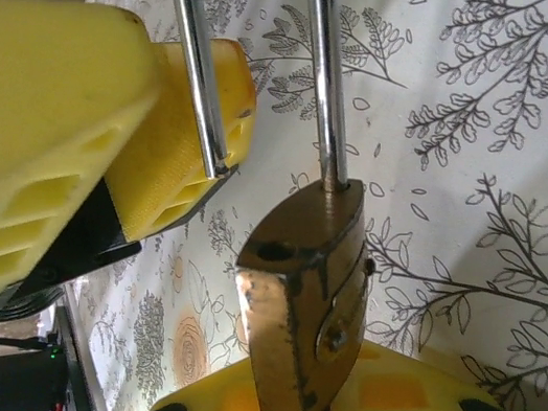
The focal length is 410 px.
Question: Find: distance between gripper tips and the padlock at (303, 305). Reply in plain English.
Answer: Right now, the padlock at (303, 305) is 1.8 in from the gripper tips.

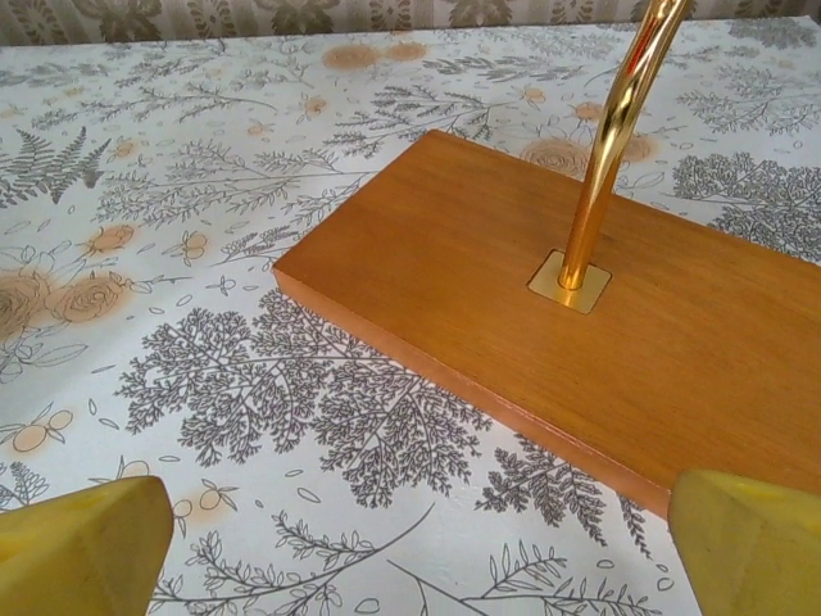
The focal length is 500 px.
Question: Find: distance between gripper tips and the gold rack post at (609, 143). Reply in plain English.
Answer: Right now, the gold rack post at (609, 143) is 4.6 in from the gripper tips.

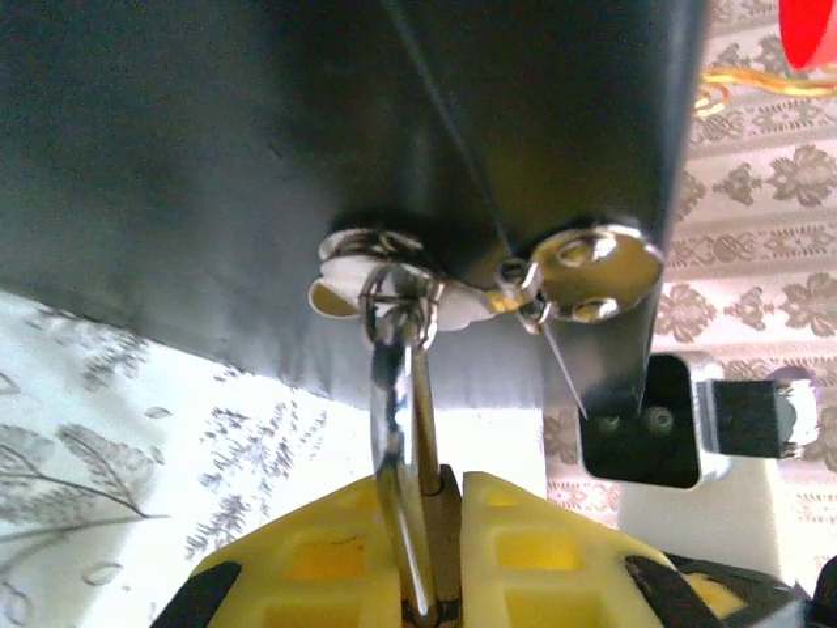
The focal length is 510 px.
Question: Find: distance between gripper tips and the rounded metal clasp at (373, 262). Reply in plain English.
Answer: Right now, the rounded metal clasp at (373, 262) is 2.0 in from the gripper tips.

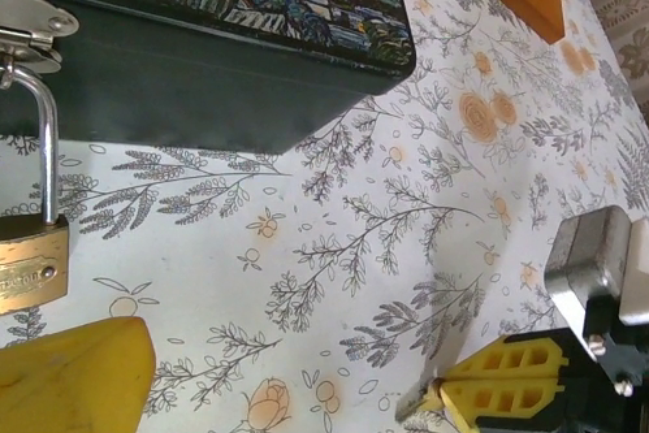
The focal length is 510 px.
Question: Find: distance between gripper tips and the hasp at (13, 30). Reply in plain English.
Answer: Right now, the hasp at (13, 30) is 4.3 in from the gripper tips.

